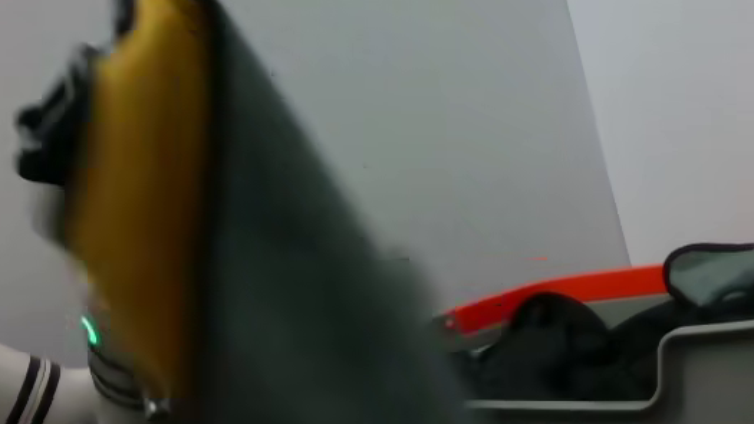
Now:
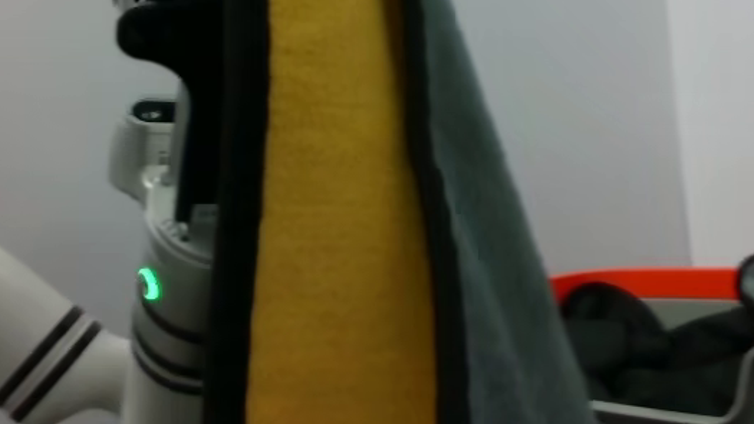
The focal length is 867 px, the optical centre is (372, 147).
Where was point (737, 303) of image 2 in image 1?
[669, 296]
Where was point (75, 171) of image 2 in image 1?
[40, 249]
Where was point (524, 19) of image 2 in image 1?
[449, 55]
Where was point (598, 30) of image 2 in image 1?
[518, 58]
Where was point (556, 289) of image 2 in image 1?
[507, 304]
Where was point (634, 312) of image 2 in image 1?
[578, 316]
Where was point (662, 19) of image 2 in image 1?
[575, 40]
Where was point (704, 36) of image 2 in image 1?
[614, 53]
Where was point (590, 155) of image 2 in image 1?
[525, 174]
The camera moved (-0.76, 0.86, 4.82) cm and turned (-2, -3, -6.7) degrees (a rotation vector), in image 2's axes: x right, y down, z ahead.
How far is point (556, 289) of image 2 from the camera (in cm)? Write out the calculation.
In image 1: (507, 304)
Lens distortion: small
Corrected for the turn = (507, 304) rotated by (2, 3, 6.7) degrees = (535, 292)
Parallax in x = 535 - 556 = -21 px
Pixels from centre = 535 - 372 = 163 px
Depth = (focal length * move right - pixels from centre * move ahead) / parallax = (867 * (-0.76) - 163 * 4.82) / (-21) = (-658.92 - 785.66) / (-21) = -1444.58 / (-21) = 68.8 cm
